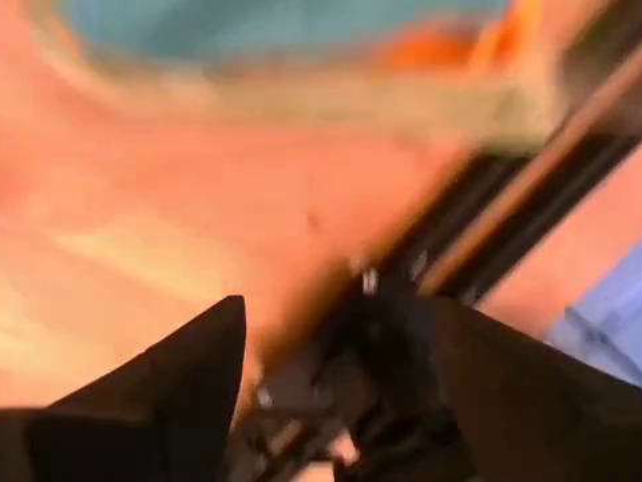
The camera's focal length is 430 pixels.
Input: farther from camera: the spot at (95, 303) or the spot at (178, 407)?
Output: the spot at (95, 303)
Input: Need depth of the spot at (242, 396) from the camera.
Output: about 31.2 centimetres
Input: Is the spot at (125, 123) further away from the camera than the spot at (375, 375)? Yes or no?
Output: no
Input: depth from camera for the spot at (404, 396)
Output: about 26.0 centimetres
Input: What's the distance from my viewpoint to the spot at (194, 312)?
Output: about 26.9 centimetres
